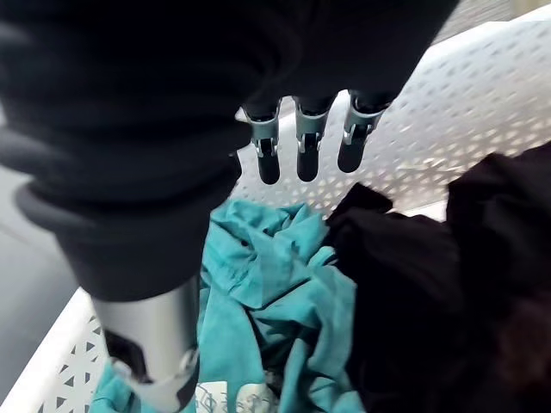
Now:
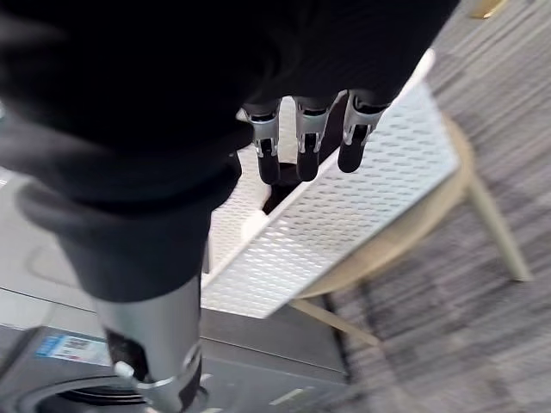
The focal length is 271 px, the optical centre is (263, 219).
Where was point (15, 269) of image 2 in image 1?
out of view
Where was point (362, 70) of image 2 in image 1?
on the gripper
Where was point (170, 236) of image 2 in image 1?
on the gripper
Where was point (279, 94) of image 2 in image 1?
on the gripper
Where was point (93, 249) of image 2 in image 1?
on the gripper
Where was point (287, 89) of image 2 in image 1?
on the gripper
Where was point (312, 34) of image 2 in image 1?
on the gripper
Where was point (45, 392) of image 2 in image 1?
out of view
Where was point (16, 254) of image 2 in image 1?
out of view
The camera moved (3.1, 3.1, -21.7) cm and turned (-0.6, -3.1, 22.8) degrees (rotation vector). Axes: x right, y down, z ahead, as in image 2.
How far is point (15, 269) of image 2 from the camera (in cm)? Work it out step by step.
Match in image 1: out of view, so can't triangulate
Estimated depth ≈ 24.7 cm
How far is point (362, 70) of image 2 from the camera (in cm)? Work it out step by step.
Match in image 1: it moves with the camera, so can't triangulate
Estimated depth ≈ 6.8 cm
